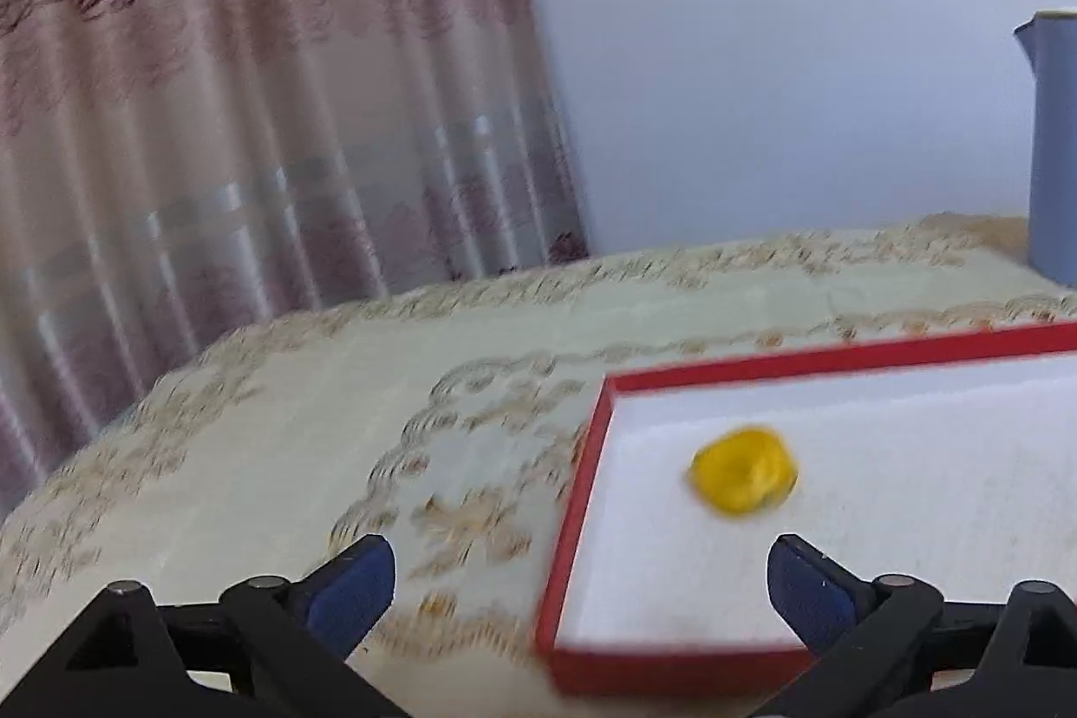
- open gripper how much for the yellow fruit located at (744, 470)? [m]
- roughly 0.043 metres
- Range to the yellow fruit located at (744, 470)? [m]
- roughly 0.272 metres
